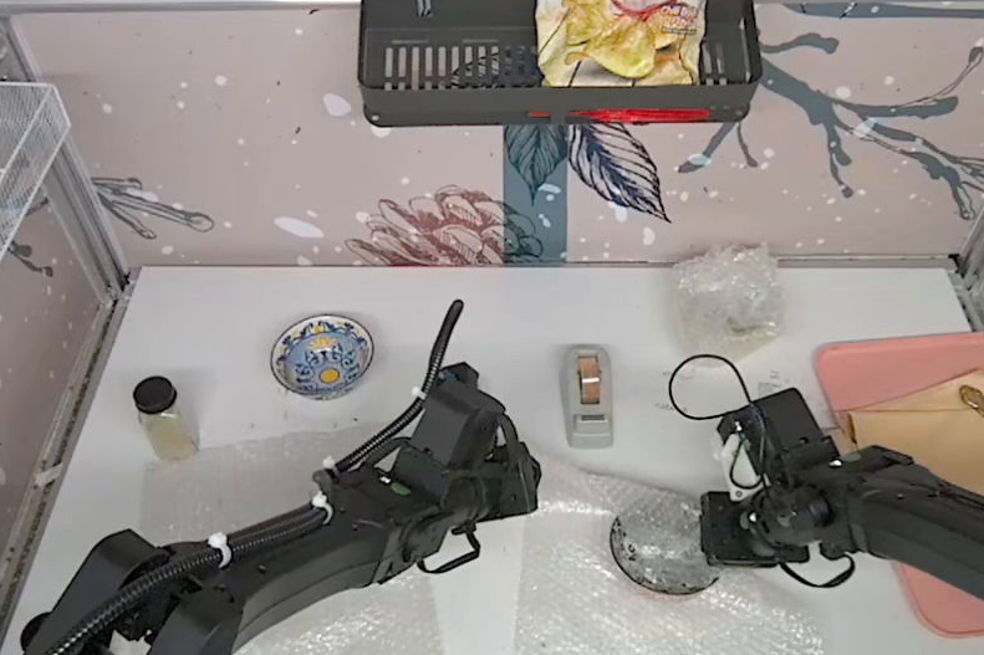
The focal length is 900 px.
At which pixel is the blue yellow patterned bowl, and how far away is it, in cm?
(317, 356), 111.8 cm
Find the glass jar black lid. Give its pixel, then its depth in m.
(173, 436), 1.013 m
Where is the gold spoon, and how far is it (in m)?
(968, 393), 1.083 m
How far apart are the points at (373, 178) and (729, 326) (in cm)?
48.5
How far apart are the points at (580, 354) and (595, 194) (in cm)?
25.1
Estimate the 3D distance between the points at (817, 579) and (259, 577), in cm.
49.3
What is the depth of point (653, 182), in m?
1.19
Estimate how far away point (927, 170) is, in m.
1.17
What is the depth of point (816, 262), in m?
1.26
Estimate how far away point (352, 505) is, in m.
0.64
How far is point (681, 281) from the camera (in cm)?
112.0
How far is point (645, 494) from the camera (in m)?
0.92
